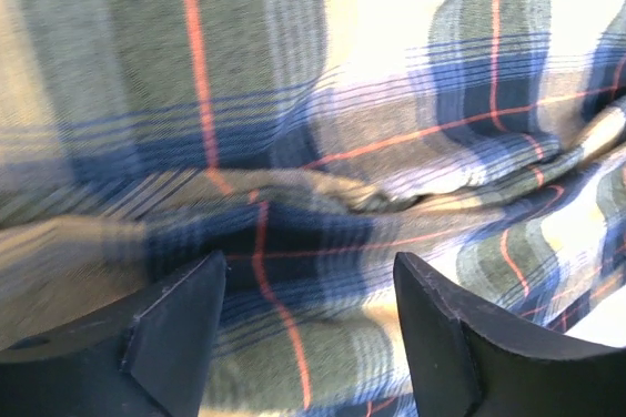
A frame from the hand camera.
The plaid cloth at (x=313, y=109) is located 5.3 centimeters from the end effector's fingertips.
